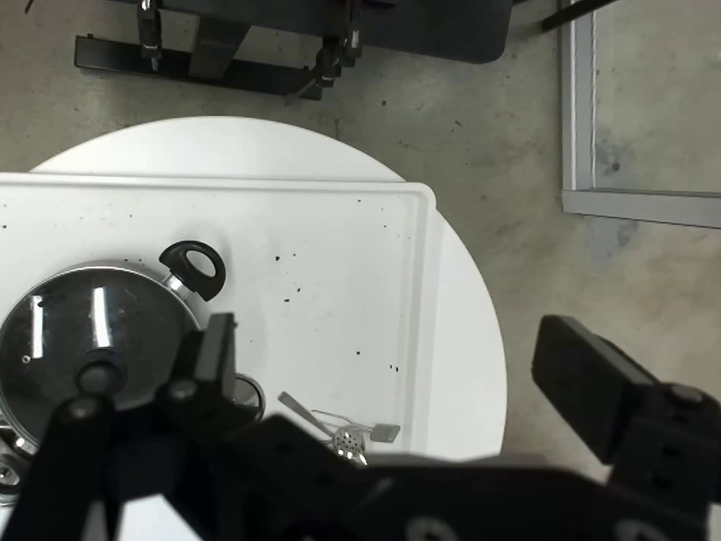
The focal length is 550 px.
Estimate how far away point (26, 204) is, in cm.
73.4
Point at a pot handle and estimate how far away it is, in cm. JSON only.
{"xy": [211, 284], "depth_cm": 66.8}
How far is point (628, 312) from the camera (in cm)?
191.9
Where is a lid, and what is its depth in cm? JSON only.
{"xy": [61, 338], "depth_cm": 66.0}
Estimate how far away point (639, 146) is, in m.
1.780
